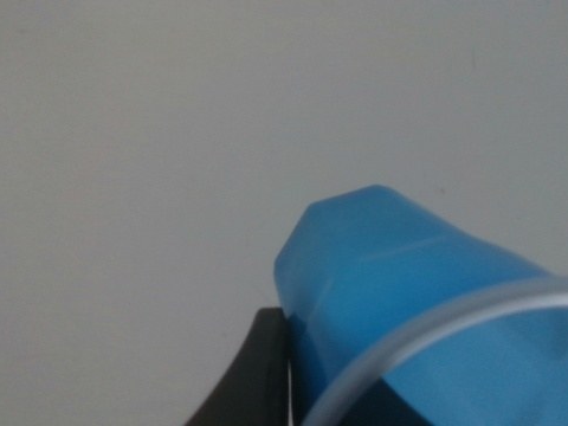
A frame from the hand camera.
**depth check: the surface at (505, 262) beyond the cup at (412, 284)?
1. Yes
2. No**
1. Yes

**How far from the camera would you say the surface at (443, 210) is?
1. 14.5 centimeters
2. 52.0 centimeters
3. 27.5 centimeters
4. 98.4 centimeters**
3. 27.5 centimeters

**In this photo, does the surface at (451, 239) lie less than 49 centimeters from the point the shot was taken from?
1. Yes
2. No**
1. Yes

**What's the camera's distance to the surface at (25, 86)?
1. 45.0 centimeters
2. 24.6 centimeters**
2. 24.6 centimeters

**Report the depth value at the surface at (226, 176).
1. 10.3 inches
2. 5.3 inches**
1. 10.3 inches

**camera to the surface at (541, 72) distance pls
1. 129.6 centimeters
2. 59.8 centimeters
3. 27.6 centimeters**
3. 27.6 centimeters

